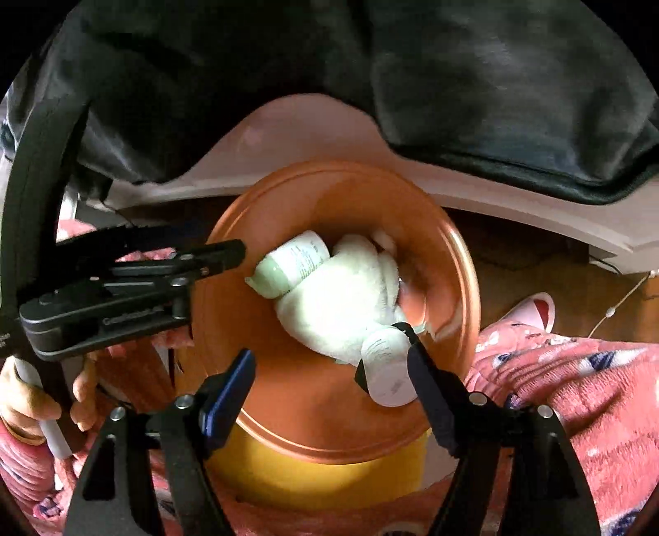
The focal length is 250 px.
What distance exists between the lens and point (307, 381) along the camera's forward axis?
28.3 cm

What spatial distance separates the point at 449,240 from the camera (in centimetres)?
14.6

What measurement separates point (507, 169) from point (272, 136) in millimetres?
203

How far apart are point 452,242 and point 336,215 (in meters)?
0.140

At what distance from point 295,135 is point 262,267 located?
0.452 ft

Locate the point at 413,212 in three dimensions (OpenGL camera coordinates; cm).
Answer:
(5.7, 5.2, -16.8)

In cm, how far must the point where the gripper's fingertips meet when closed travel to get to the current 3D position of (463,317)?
8.4

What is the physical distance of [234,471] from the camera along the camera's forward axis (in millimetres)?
203

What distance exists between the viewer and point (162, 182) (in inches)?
6.26

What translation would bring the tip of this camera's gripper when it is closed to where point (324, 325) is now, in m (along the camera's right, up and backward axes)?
(-0.009, -0.002, -0.119)

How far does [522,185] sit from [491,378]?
200 mm

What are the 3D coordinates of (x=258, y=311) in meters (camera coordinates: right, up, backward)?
(-0.084, -0.030, -0.281)

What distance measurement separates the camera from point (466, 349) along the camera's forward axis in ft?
0.444

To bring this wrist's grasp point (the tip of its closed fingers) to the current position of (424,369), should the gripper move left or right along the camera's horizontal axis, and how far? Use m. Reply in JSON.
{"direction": "right", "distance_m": 0.038}

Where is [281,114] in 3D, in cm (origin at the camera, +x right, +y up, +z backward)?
(-4.0, 13.6, -16.6)

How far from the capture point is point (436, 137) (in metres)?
0.082

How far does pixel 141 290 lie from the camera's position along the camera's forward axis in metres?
0.080

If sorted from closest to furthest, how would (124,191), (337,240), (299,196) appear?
(299,196)
(337,240)
(124,191)

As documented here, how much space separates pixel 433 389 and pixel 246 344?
0.218 m

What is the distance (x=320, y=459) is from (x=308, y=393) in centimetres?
10.5

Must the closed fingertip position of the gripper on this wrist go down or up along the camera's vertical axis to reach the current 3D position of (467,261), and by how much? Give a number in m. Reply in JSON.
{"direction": "up", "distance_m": 0.051}

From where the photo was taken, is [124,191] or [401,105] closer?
[401,105]

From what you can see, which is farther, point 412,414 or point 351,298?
point 351,298

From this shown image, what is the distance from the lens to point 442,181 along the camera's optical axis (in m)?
0.236

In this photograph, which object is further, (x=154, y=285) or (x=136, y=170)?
(x=136, y=170)

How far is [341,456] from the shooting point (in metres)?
0.163

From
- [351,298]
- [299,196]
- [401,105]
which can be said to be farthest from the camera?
[351,298]
